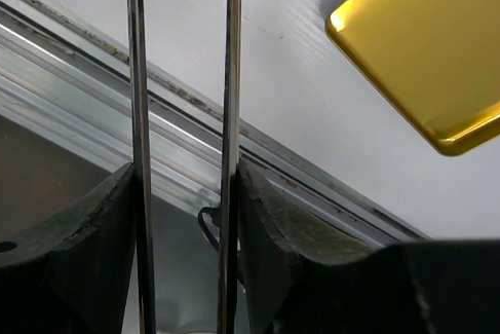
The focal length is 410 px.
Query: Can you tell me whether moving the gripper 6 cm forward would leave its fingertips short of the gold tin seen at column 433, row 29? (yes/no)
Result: Yes
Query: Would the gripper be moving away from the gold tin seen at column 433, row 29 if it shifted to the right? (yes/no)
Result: No
